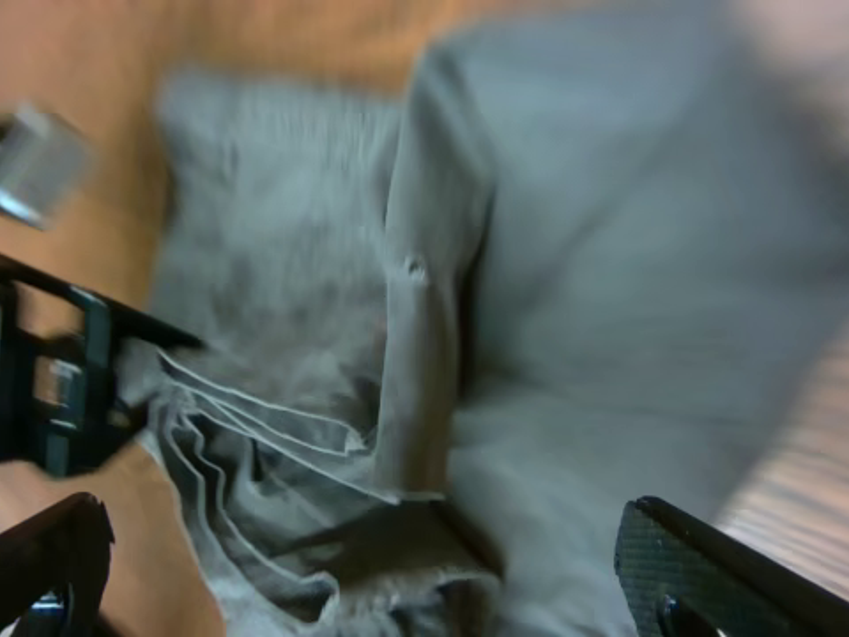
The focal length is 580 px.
Camera distance of the grey cloth seen at x=609, y=229? I need it in mm.
189 millimeters

Which way must you shift to be aligned with the grey cloth seen at x=609, y=229: left or right?
right

which way in the cam pic up or down so the jaws face the grey cloth seen at x=609, y=229
up

